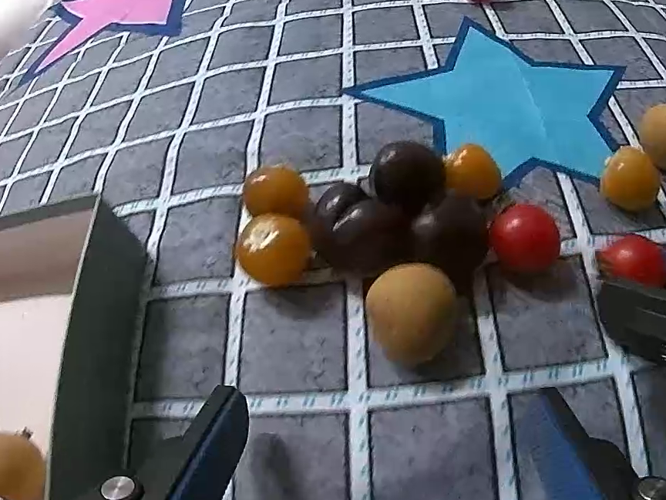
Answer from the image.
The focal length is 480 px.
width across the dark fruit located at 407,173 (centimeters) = 2.3
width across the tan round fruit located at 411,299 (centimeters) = 2.4
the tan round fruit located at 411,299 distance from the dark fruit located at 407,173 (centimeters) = 4.3
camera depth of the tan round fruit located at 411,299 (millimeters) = 122
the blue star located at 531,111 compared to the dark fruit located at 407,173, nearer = dark fruit
